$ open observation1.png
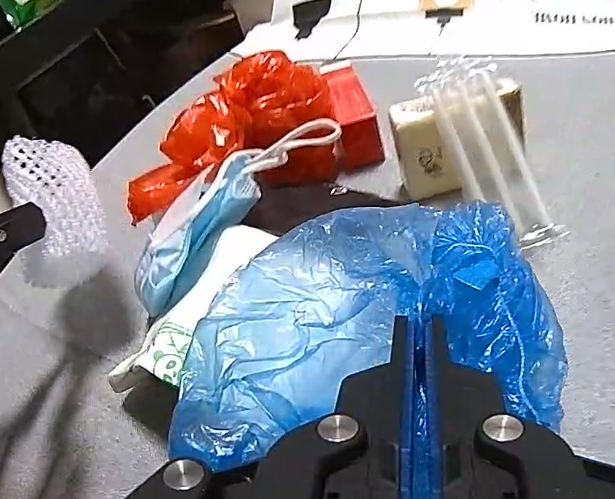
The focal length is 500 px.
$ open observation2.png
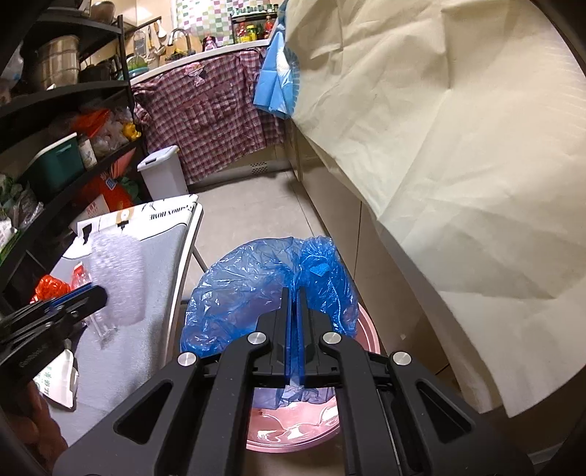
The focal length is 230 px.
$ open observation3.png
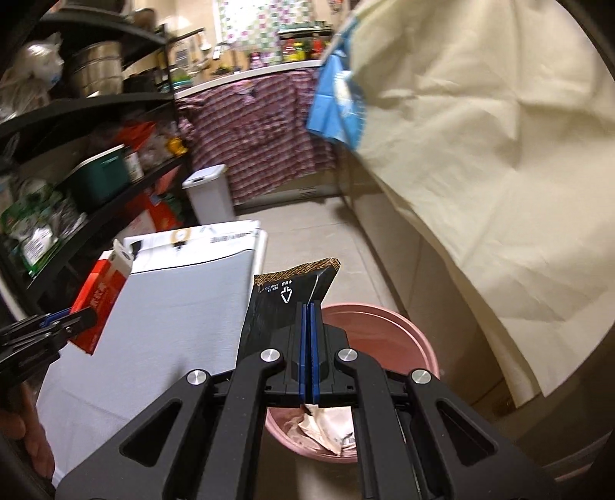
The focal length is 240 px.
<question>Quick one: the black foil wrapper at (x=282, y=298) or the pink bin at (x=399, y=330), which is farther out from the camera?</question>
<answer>The pink bin</answer>
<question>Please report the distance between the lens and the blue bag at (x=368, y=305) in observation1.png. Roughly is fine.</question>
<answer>About 125 mm</answer>
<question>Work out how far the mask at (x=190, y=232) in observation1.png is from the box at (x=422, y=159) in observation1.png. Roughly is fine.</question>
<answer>About 130 mm</answer>
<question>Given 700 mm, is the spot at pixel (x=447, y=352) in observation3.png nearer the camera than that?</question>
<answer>Yes</answer>
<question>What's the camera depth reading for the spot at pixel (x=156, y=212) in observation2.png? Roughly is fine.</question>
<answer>About 449 mm</answer>
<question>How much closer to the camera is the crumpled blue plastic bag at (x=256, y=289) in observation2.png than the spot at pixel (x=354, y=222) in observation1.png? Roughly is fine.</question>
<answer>28 mm</answer>
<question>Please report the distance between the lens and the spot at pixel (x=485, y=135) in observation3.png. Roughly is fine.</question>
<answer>About 142 mm</answer>
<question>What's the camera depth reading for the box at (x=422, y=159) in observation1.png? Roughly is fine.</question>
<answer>About 263 mm</answer>
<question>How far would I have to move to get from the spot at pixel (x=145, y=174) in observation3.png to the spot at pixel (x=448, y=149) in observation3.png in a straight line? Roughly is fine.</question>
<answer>About 1025 mm</answer>
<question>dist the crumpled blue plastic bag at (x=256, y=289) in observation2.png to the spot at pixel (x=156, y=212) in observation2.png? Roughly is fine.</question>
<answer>About 452 mm</answer>
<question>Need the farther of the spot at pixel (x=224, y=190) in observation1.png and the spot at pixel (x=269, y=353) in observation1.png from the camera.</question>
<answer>The spot at pixel (x=224, y=190) in observation1.png</answer>
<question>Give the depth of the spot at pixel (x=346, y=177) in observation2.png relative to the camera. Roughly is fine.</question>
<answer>About 232 mm</answer>
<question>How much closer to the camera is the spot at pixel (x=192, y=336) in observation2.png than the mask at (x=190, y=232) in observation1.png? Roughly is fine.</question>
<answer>117 mm</answer>
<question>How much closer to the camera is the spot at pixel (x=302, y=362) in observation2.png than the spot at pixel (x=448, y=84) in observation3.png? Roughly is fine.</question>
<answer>105 mm</answer>
